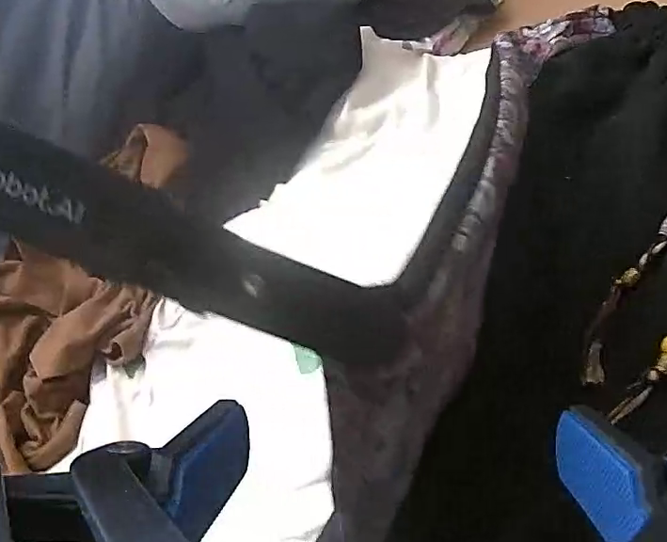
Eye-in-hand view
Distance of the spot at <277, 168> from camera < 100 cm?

Yep

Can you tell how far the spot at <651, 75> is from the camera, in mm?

Around 425 mm.

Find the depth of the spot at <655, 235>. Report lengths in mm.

The camera is 360 mm from the spot at <655, 235>.

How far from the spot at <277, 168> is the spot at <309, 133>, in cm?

Looks like 4.4 cm.

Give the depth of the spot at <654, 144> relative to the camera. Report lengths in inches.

Approximately 15.4 in.

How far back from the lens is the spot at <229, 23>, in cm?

Close to 66.2 cm.

